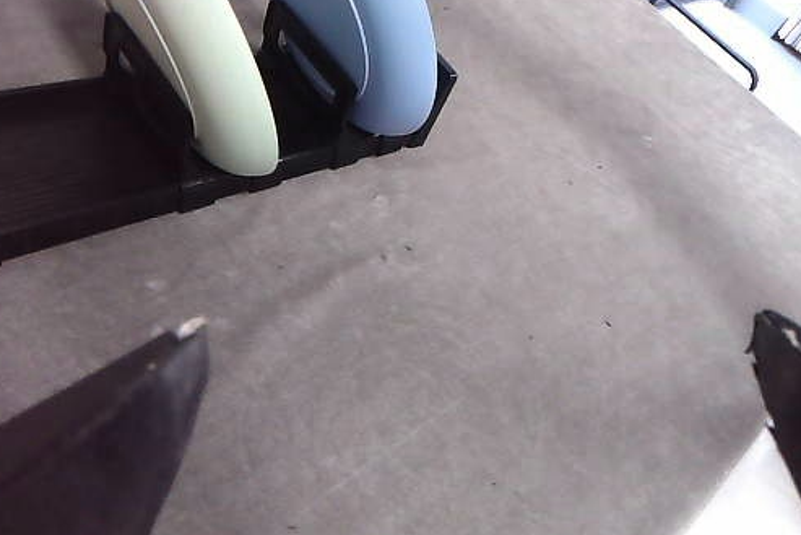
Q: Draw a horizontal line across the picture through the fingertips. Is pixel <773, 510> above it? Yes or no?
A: No.
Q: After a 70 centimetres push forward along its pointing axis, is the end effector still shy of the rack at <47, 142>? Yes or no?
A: no
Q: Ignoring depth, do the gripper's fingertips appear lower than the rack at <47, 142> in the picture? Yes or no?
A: Yes.
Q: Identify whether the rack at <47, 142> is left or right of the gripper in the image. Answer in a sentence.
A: From the hand's current position, the rack at <47, 142> is to the left.
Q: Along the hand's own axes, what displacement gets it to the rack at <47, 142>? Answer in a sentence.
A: The fingertips will meet the rack at <47, 142> after a gripper-frame move of 27.3 centimetres left, 8.1 centimetres down and 33.4 centimetres forward.
